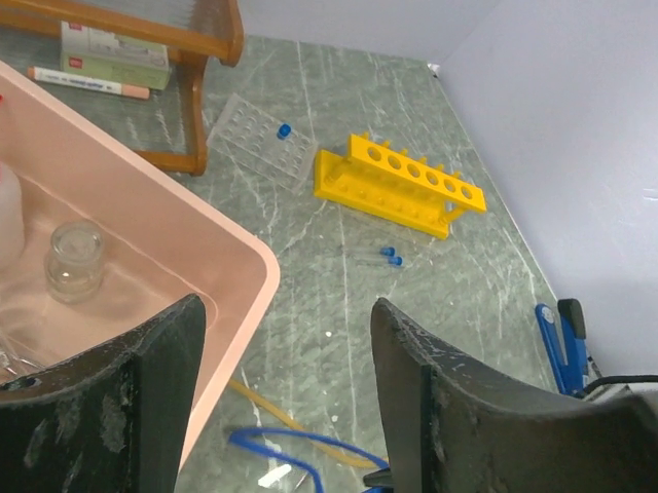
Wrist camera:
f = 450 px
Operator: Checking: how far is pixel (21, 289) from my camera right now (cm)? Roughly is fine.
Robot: The camera is 38 cm from pixel (21, 289).
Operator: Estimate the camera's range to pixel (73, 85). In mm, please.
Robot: Maybe 474 mm.
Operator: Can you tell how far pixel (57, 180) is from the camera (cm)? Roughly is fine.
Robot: Depth: 37 cm.
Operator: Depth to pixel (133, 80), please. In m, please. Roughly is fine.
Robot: Roughly 0.50 m from the viewpoint.
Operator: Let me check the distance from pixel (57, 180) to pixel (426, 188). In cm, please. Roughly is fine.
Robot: Roughly 43 cm.
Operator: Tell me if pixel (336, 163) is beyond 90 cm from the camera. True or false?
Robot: false
